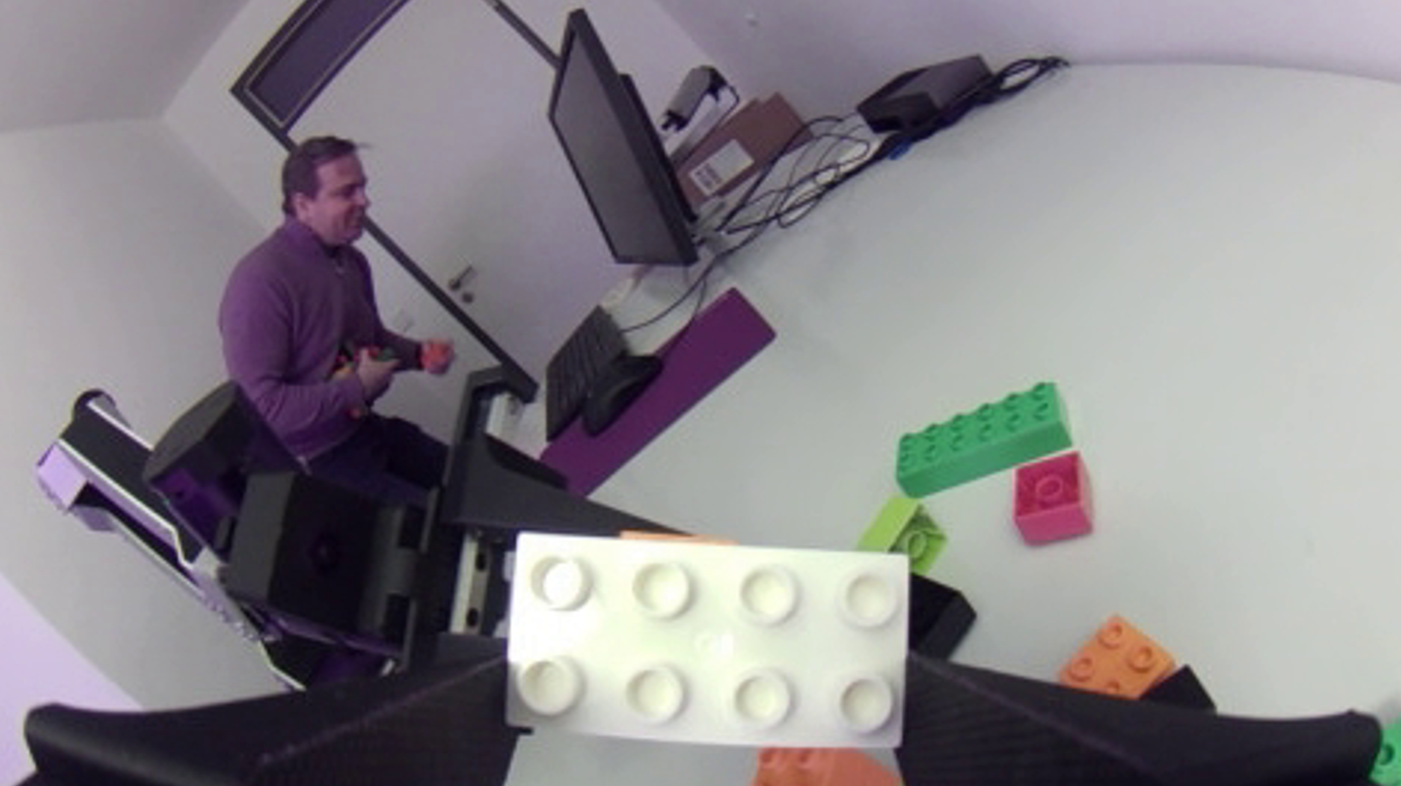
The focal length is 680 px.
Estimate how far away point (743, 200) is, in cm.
118.4
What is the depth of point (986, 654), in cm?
25.9
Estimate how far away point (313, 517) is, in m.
0.18
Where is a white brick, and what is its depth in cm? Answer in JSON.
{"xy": [710, 639], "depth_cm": 11.3}
